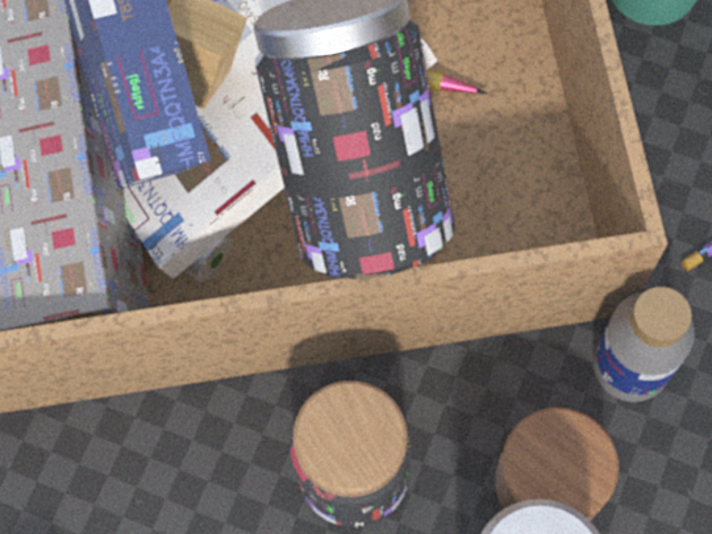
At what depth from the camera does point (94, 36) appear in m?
0.702

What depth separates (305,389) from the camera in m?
0.822

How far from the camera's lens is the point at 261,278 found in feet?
2.767

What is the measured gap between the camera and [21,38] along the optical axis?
771mm

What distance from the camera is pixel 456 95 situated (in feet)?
2.899

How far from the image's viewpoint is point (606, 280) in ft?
2.505

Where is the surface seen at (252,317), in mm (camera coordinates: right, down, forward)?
(-55, 27, 727)

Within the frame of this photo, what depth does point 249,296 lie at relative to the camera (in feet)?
2.348

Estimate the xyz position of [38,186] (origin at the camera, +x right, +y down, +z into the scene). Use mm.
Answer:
(-175, -45, 753)

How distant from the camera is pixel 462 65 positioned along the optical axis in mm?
891

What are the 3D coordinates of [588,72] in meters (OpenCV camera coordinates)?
(0.136, -0.113, 0.801)

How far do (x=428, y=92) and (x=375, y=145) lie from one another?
45 mm

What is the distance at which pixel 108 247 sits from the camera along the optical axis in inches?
29.74
